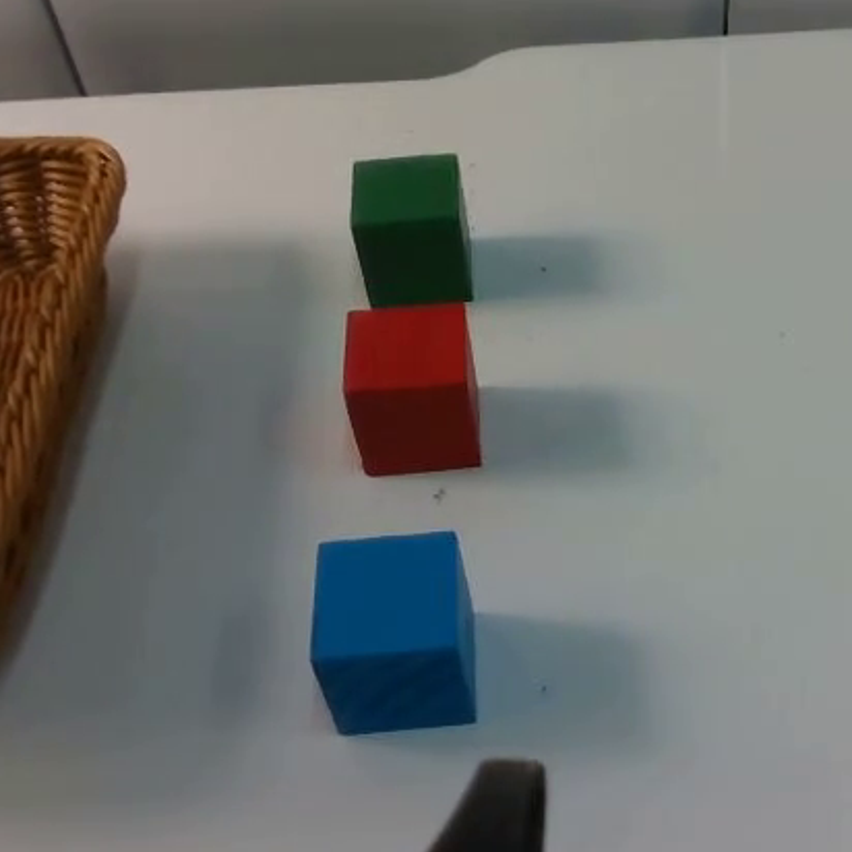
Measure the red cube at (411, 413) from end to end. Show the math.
Physical span ≈ 6.7 cm
Opposite edges: (404, 309), (416, 472)
Span in pixels = √((416 − 404)² + (472 − 309)²) = 163 px
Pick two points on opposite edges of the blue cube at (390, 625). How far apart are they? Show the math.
Physical span ≈ 6.7 cm
Opposite edges: (384, 536), (398, 728)
Span in pixels = √((398 − 384)² + (728 − 536)²) = 193 px
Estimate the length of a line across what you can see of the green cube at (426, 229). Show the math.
Physical span ≈ 5.0 cm
Opposite edges: (354, 235), (466, 226)
Span in pixels = √((466 − 354)² + (235 − 226)²) = 112 px
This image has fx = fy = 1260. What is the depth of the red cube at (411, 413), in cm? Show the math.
Distance from the camera = focal length × physical span ÷ span in pixels = 1260 × 6.7 ÷ 163 = 51.8 cm
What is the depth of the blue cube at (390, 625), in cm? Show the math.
Distance from the camera = focal length × physical span ÷ span in pixels = 1260 × 6.7 ÷ 193 = 43.7 cm
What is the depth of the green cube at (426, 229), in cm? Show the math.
Distance from the camera = focal length × physical span ÷ span in pixels = 1260 × 5.0 ÷ 112 = 56.2 cm
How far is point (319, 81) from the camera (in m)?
0.809
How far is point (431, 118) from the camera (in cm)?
71.0
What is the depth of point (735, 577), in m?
0.484
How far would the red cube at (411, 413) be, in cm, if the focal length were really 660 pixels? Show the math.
Distance from the camera = focal length × physical span ÷ span in pixels = 660 × 6.7 ÷ 163 = 27.1 cm
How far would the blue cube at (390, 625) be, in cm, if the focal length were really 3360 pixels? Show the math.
Distance from the camera = focal length × physical span ÷ span in pixels = 3360 × 6.7 ÷ 193 = 116.6 cm
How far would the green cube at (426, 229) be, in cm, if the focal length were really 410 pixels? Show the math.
Distance from the camera = focal length × physical span ÷ span in pixels = 410 × 5.0 ÷ 112 = 18.3 cm
